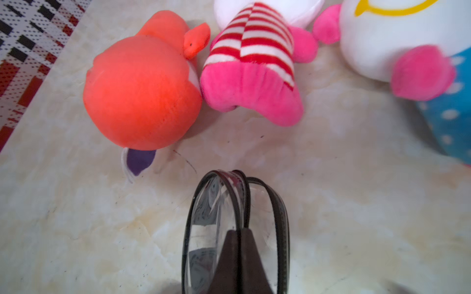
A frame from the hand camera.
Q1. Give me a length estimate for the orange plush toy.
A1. Approximately 15 cm

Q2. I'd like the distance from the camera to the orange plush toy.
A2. Approximately 14 cm

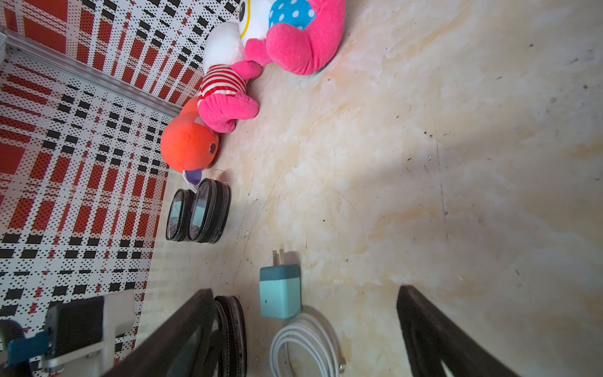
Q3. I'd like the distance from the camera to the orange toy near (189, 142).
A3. Approximately 38 cm

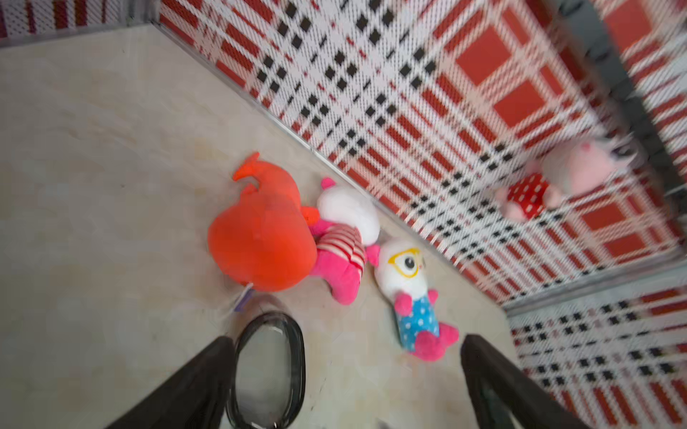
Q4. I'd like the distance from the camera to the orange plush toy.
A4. Approximately 25 cm

